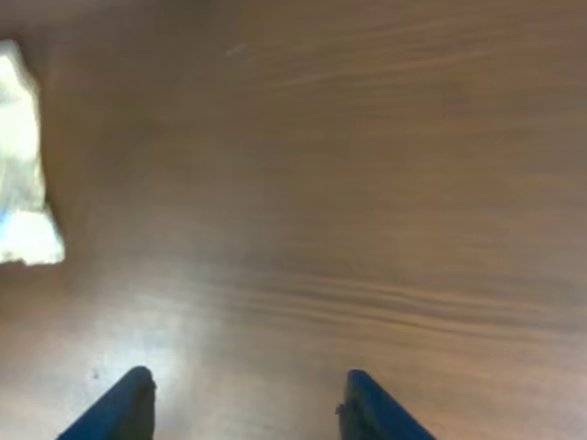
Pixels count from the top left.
- pixel (394, 170) vs pixel (206, 144) nearer: Pixel (394, 170)
- pixel (120, 162) depth: 44cm
- pixel (328, 293) distance from viewpoint: 38cm
- pixel (270, 39) observed depth: 36cm
- pixel (397, 221) depth: 35cm
- estimated depth of pixel (505, 394): 34cm
- spatial distance pixel (328, 293) to pixel (397, 221): 8cm
